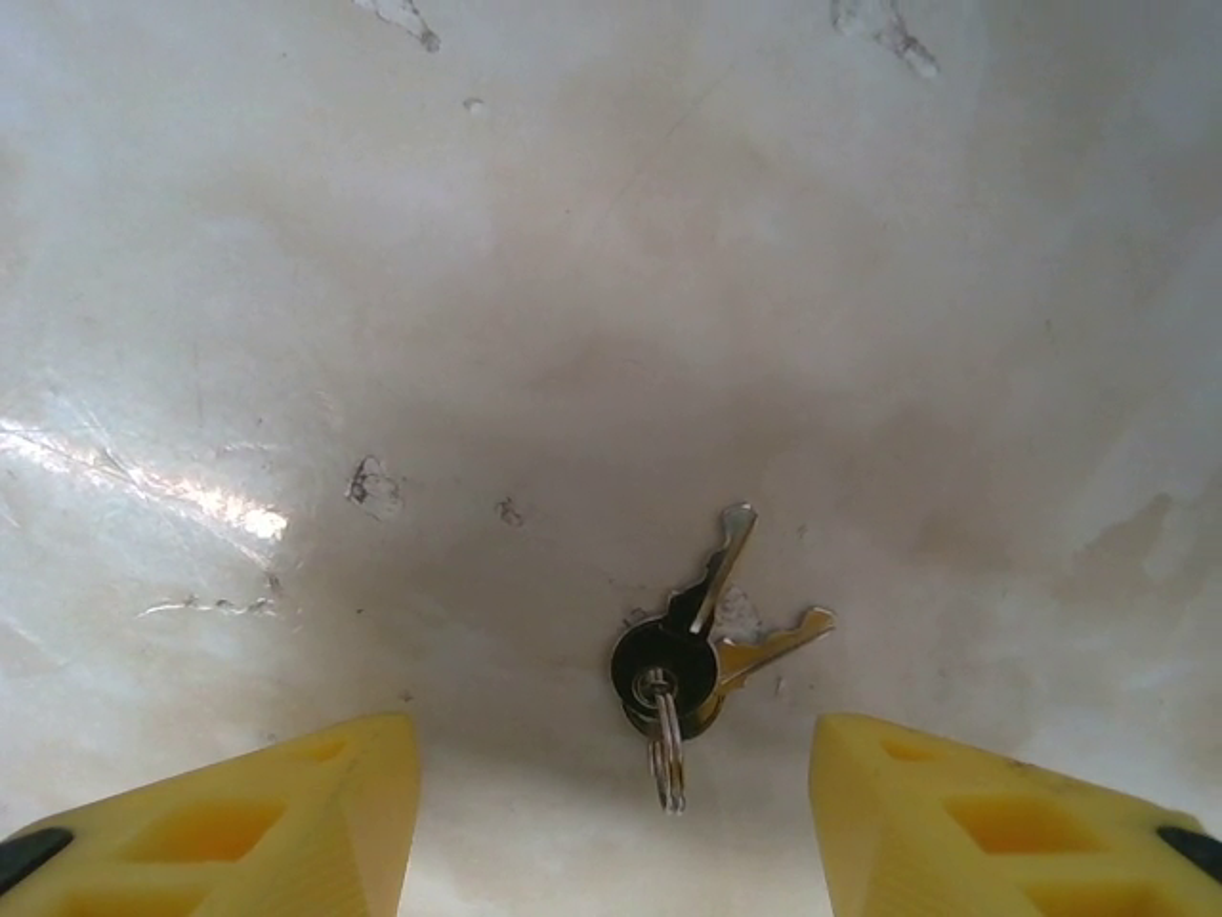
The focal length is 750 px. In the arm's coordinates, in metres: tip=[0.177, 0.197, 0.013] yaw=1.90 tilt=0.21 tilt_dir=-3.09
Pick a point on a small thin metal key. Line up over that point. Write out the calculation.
Small thin metal key: pixel (673, 673)
Where the gripper would land: (612, 712)
Gap right in the picture ≈ 0.008 m
Gap up in the picture ≈ 0.007 m
Picture right, in the arm's axes = (cos(yaw), sin(yaw)) = (cos(1.90), sin(1.90)) = (-0.323, 0.946)
Picture up, in the arm's axes = (-sin(yaw), cos(yaw)) = (-0.946, -0.323)
Move = gap right * picture right + gap up * picture up = 0.008 * (-0.323, 0.946) + 0.007 * (-0.946, -0.323) = (-0.009, 0.005) m
Goal = tip + move = (0.177, 0.197) + (-0.009, 0.005) = (0.168, 0.202) m
Length of the move = sqrt((-0.009)^2 + 0.005^2) = 0.010 m
Lined up to begin with (within 0.02 m)? 0.010 < 0.02, so yes
